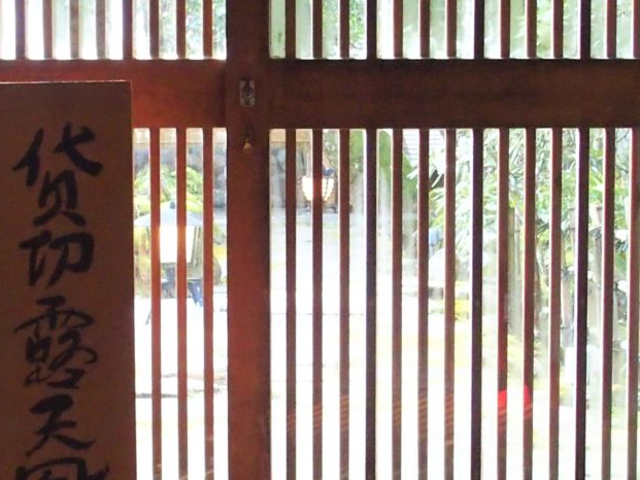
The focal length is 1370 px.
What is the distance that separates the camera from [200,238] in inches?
137

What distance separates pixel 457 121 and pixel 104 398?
3.71 ft

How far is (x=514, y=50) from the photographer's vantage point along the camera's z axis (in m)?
3.51

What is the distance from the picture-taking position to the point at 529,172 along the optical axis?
3.49 meters

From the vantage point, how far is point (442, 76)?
3459 millimetres

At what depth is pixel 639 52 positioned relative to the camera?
3.51m

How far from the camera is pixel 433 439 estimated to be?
11.6ft

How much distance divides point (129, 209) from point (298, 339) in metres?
0.63

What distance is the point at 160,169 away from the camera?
3.45 metres

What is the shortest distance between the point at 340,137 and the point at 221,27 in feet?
1.35

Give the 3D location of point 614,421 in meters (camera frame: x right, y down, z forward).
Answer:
(0.77, 0.48, 3.61)

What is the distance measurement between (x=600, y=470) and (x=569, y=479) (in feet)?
0.28

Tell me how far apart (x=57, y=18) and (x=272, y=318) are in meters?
0.94

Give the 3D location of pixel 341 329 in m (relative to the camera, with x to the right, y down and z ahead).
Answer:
(0.05, 0.23, 3.50)

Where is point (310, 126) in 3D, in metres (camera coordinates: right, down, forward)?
(-0.02, -0.29, 3.46)

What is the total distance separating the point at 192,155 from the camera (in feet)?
11.4

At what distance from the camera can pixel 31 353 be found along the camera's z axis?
3084mm

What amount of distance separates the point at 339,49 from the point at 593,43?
649mm
